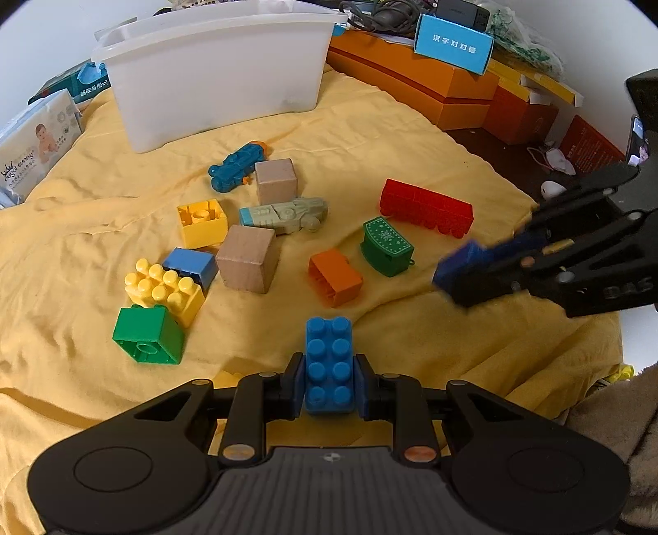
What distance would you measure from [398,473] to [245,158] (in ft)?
0.835

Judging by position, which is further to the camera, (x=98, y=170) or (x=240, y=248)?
(x=98, y=170)

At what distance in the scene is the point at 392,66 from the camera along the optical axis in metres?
0.361

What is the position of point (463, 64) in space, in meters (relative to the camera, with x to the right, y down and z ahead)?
(0.175, -0.297, 0.289)

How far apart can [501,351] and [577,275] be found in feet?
0.290

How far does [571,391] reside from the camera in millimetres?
152

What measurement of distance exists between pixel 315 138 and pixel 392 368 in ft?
0.807

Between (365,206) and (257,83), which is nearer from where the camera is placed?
(365,206)

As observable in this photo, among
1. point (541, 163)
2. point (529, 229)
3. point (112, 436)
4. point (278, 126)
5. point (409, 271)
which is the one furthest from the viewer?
point (541, 163)

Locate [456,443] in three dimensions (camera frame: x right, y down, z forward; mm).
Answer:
(38, 44, 77)

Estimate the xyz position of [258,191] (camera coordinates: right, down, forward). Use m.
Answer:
(-0.052, -0.075, 0.217)

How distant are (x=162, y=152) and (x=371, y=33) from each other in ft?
1.227

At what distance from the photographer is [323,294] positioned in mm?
190

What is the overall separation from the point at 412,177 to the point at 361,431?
229 mm

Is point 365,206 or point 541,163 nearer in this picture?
point 365,206

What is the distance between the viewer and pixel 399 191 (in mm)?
225

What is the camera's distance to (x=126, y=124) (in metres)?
0.236

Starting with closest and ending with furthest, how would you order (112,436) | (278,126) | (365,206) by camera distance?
(112,436) < (365,206) < (278,126)

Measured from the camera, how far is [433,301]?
19.5 centimetres

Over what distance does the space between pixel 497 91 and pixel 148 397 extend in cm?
56.2

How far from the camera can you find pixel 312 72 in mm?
296

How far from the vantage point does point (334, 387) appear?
0.443 ft

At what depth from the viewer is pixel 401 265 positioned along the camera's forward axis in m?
0.199
